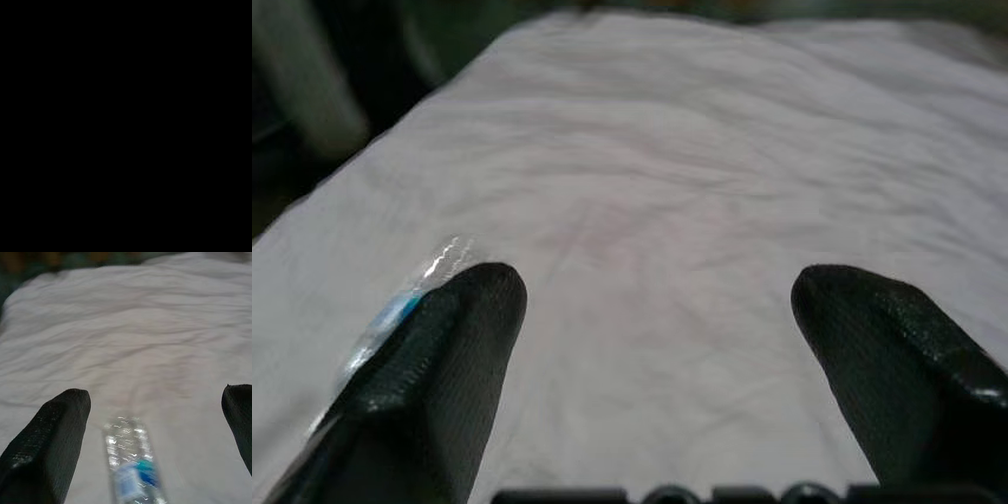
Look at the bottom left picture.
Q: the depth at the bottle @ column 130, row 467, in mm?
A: 327mm.
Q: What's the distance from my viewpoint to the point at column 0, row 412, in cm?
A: 43.9cm.
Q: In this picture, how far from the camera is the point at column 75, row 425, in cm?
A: 8.4cm.
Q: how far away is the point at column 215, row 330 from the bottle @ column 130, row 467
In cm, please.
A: 38.2cm.
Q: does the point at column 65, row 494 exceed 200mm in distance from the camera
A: No.
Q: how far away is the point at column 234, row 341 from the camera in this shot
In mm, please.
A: 478mm.
